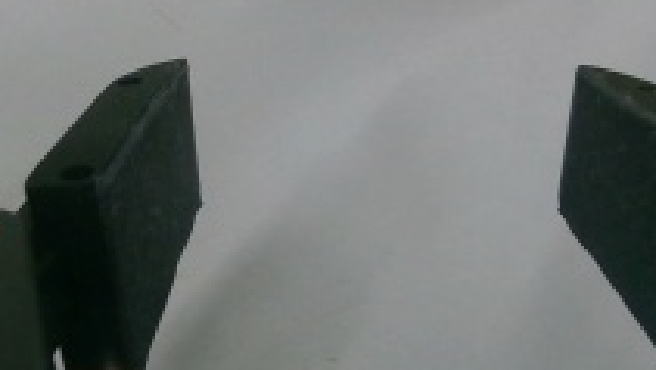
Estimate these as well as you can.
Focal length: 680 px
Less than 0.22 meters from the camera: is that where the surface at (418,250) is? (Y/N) Y.
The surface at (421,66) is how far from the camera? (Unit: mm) 163 millimeters.
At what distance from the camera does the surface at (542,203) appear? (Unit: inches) 5.9 inches.
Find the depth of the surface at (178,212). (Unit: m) 0.094 meters.
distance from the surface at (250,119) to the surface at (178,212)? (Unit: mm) 60 millimeters.
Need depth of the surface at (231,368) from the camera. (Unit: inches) 5.0 inches.
